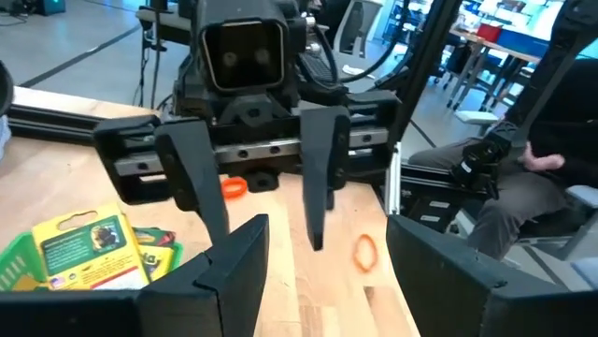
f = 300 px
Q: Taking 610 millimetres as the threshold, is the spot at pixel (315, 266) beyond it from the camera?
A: No.
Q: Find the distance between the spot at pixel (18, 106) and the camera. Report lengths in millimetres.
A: The depth is 532 millimetres.
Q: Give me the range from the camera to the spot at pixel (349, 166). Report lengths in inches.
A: Estimated at 8.2 inches.
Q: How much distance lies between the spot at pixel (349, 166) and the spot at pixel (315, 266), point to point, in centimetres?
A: It comes to 24.9 centimetres.
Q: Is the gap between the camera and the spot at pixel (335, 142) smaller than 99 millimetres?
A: No.
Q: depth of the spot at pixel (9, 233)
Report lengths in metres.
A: The depth is 0.352 metres.
